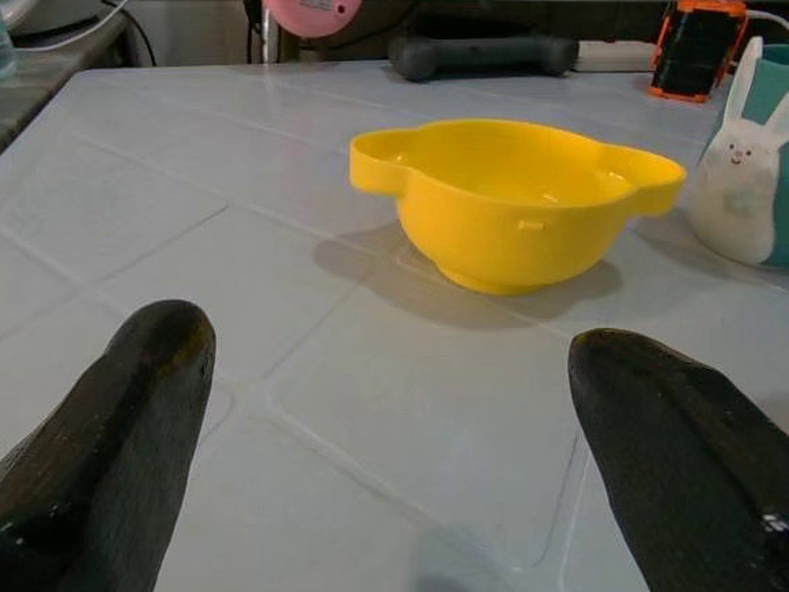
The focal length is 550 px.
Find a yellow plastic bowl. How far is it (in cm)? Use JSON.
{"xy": [514, 207], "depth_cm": 20.5}
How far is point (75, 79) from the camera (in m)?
0.579
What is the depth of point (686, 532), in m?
0.069
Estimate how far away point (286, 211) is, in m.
0.325
